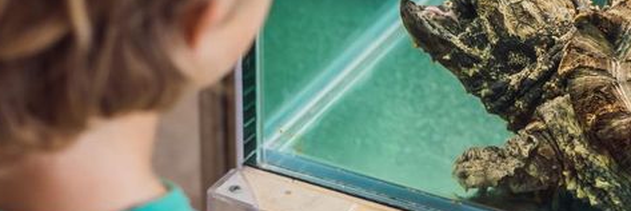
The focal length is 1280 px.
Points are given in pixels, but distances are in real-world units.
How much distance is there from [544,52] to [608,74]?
0.10 metres

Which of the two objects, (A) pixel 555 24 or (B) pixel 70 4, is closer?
(B) pixel 70 4

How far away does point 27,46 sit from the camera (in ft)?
1.71

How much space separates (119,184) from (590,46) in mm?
569

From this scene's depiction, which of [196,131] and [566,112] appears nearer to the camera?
[566,112]

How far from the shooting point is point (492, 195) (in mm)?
1136

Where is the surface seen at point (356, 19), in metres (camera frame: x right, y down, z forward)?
(0.04, -0.08, 1.20)

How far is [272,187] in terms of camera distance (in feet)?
3.94

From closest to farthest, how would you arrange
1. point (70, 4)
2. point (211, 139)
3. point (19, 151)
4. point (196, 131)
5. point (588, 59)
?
point (70, 4)
point (19, 151)
point (588, 59)
point (211, 139)
point (196, 131)

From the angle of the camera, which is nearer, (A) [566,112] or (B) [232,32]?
(B) [232,32]

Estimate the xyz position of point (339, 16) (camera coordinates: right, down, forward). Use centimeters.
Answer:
(2, -8, 119)

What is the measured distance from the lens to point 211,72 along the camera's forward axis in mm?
594

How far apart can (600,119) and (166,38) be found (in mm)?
557

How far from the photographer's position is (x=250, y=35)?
2.00 feet

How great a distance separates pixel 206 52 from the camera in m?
0.57

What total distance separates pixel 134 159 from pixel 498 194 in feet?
1.87

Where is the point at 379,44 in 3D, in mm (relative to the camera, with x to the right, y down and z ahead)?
(61, -58, 1226)

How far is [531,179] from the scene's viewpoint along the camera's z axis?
1.11 meters

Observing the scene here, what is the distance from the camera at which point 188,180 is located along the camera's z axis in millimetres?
2002

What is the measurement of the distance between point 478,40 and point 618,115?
18 centimetres

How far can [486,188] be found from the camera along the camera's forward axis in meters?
1.14

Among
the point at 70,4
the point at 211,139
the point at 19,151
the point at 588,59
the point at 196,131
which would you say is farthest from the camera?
the point at 196,131

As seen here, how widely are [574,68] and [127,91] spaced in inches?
23.2
